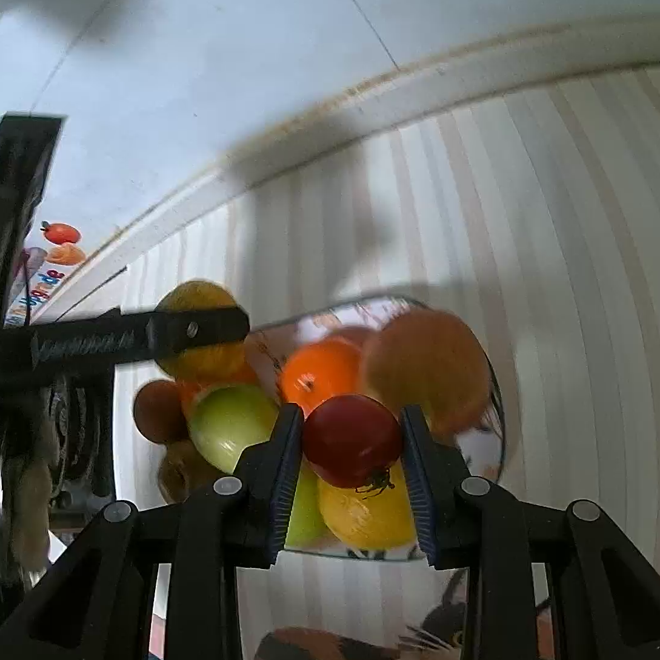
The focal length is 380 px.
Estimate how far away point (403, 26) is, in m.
0.203
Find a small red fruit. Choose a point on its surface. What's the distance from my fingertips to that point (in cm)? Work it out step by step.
Where the fingertips would meet: at (352, 422), depth ≈ 12.9 cm
Small red fruit: at (350, 436), depth ≈ 10.5 cm
Forward = object depth - fingertip depth = 10.5 - 12.9 = -2.4 cm
Right of the fingertips ≈ -0.1 cm
Down from the fingertips ≈ -0.2 cm
Distance = √(forward² + right² + down²) = √((-2.4)² + (-0.1)² + (-0.2)²) = 2.4 cm
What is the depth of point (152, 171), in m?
0.321
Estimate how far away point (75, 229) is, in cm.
38.3
